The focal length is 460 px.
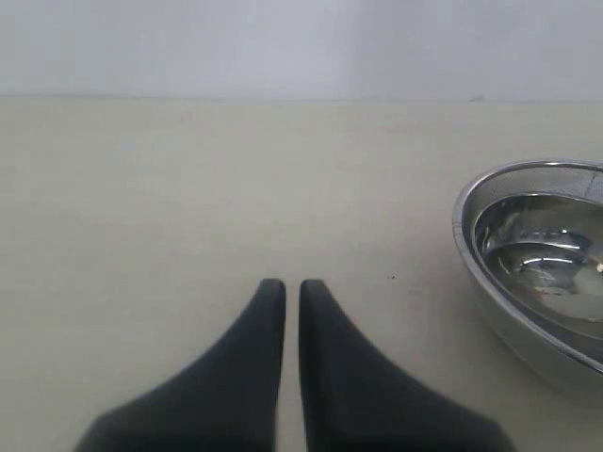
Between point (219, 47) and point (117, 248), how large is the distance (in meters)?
0.354

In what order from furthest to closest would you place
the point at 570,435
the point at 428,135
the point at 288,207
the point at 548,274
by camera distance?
1. the point at 428,135
2. the point at 288,207
3. the point at 548,274
4. the point at 570,435

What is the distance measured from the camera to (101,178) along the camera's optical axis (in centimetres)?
48.8

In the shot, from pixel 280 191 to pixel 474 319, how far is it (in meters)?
0.224

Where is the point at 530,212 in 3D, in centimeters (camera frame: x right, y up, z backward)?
(17.7, -0.6, -35.7)

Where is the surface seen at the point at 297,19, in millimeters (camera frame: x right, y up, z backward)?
(-3, 248, -622)

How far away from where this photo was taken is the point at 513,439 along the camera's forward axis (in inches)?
10.71

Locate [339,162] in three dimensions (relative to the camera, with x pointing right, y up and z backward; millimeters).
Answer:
(47, 50, -538)

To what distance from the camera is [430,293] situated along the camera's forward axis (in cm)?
36.6

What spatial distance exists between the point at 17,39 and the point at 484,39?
633mm

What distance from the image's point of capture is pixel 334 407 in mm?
61

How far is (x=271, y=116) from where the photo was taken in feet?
2.098

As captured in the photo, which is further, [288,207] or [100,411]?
[288,207]

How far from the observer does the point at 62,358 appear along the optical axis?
0.307 m

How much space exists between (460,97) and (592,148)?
19.3 cm

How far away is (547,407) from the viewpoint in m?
0.289

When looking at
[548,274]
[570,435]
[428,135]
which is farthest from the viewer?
[428,135]

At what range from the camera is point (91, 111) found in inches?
24.60

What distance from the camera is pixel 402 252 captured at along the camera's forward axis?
405 millimetres

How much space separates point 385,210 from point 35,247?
1.038ft

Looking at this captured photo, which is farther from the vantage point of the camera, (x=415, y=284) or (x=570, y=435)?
(x=415, y=284)

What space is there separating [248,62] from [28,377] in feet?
1.595

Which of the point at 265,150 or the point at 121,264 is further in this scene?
the point at 265,150
